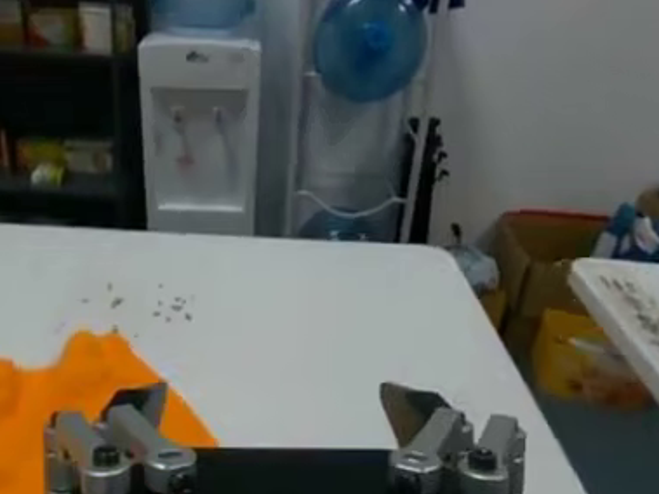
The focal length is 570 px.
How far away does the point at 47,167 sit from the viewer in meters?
1.588

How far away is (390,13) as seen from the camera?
135.4 centimetres

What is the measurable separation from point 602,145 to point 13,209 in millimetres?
1861

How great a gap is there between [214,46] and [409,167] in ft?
2.324

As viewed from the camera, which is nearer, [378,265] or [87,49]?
[378,265]

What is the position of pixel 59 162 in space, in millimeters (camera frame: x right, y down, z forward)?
(-824, -259, 1647)

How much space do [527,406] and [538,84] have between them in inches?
63.80

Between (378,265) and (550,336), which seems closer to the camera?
(378,265)

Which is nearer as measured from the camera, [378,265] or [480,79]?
[378,265]

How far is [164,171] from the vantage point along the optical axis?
4.829 feet

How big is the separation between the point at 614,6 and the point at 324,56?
0.945m

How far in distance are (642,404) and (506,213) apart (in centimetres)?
71.5

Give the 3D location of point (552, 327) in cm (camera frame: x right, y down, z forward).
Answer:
(61.1, 22.7, 168.3)

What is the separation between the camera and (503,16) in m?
1.752

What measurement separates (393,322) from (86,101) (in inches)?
60.08

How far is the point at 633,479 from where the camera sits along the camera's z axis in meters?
1.421

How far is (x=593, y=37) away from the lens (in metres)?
1.807

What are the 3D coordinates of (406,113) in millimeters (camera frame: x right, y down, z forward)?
(225, -406, 1799)

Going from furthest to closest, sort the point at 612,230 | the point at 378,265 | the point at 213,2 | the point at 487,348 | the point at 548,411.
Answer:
1. the point at 612,230
2. the point at 548,411
3. the point at 213,2
4. the point at 378,265
5. the point at 487,348

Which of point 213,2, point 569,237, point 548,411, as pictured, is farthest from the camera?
point 569,237

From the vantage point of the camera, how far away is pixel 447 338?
1.627 ft

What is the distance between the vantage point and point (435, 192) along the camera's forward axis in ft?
6.485

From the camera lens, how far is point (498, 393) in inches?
17.17
